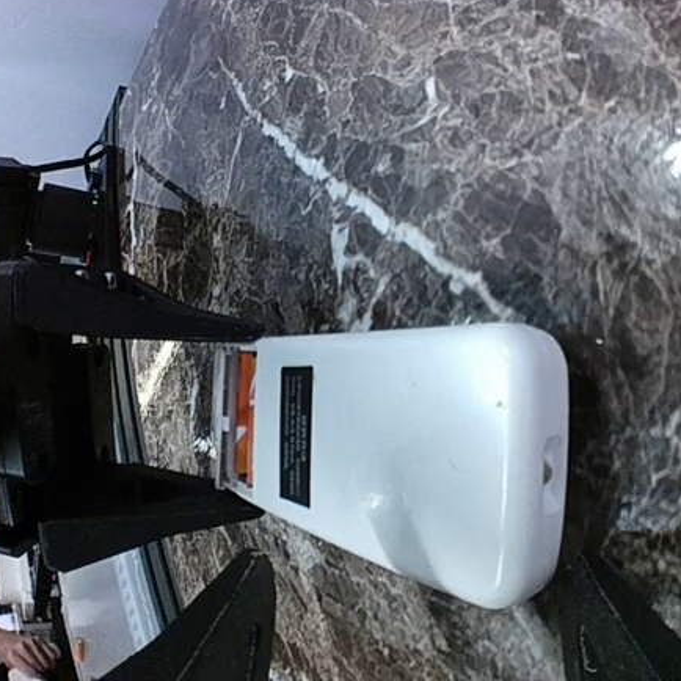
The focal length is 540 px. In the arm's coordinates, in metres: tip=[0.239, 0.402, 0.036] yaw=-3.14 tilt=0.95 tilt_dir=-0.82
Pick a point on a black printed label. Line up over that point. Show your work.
Black printed label: at (295, 378)
Spot straight below the gripper: (434, 574)
Error right in the picture ~ -0.051 m
Error up in the picture ~ 0.041 m
Picture right, in the arm's axes = (cos(yaw), sin(yaw)) = (cos(-3.14), sin(-3.14)) = (-1.000, -0.002)
Picture up, in the arm's axes = (-sin(yaw), cos(yaw)) = (0.002, -1.000)
Move = error right * picture right + error up * picture up = -0.051 * (-1.000, -0.002) + 0.041 * (0.002, -1.000) = (0.051, -0.041) m
New position = tip + move = (0.239, 0.402) + (0.051, -0.041) = (0.290, 0.361) m
Distance to move = sqrt(0.051**2 + (-0.041)**2) = 0.065 m
Already lined up (within 0.02 m)? 0.065 >= 0.02, so no
